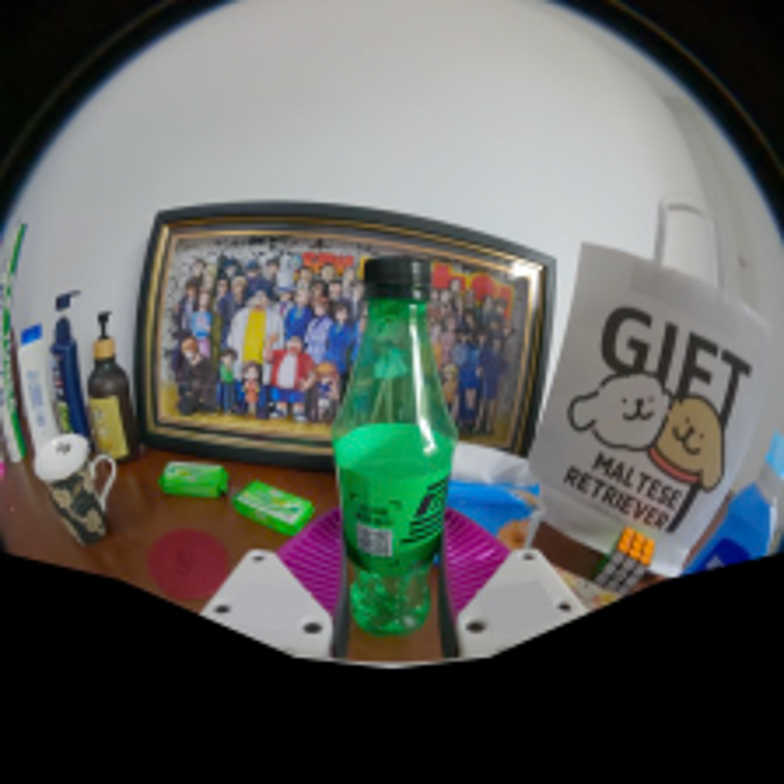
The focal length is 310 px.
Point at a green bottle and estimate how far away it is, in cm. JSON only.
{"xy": [393, 432], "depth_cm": 10.0}
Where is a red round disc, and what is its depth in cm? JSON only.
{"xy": [187, 565], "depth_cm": 20.0}
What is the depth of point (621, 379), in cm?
26.9
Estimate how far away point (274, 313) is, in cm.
36.6
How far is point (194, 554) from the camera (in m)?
0.216
